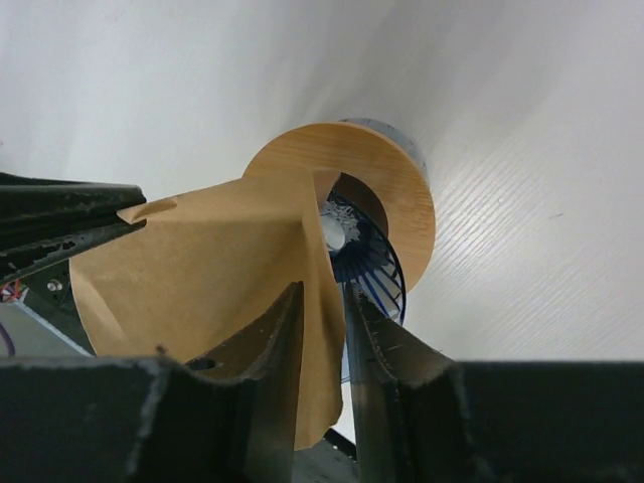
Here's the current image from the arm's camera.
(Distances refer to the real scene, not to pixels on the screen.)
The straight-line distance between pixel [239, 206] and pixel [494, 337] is 28.9cm.
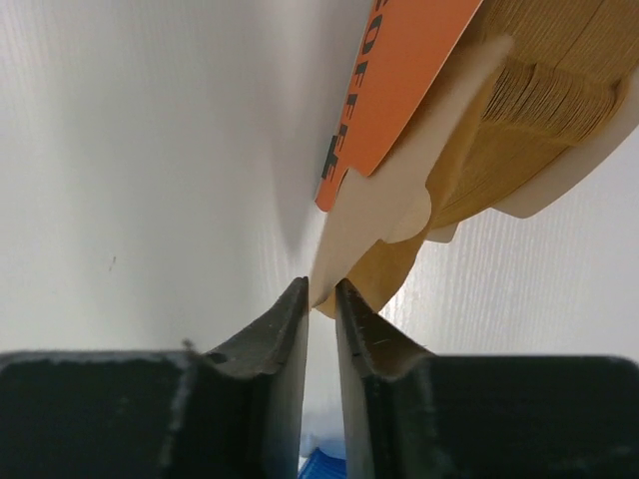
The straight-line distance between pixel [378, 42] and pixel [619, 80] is 9.0cm.
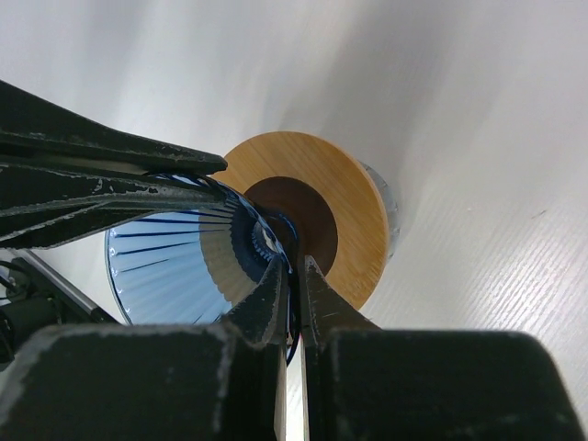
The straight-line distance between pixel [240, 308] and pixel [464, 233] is 21.7cm.
